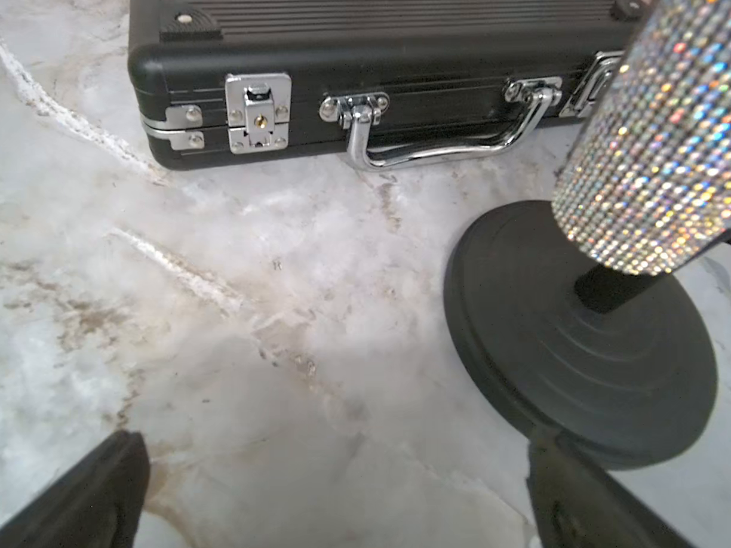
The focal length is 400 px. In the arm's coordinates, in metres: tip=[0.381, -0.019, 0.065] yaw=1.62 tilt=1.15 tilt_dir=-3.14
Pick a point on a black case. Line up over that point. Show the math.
Black case: pixel (407, 3)
Spot straight below the gripper: (321, 486)
Gap right in the picture ≈ 0.031 m
Gap up in the picture ≈ 0.191 m
Picture right, in the arm's axes = (cos(yaw), sin(yaw)) = (cos(1.62), sin(1.62)) = (-0.049, 0.999)
Picture up, in the arm's axes = (-sin(yaw), cos(yaw)) = (-0.999, -0.049)
Move = gap right · picture right + gap up · picture up = 0.031 · (-0.049, 0.999) + 0.191 · (-0.999, -0.049) = (-0.192, 0.022) m
Target = tip + move = (0.381, -0.019) + (-0.192, 0.022) = (0.189, 0.003) m
Length of the move = √((-0.192)² + 0.022²) = 0.193 m
Already lined up (within 0.02 m)? 0.193 ≥ 0.02, so no
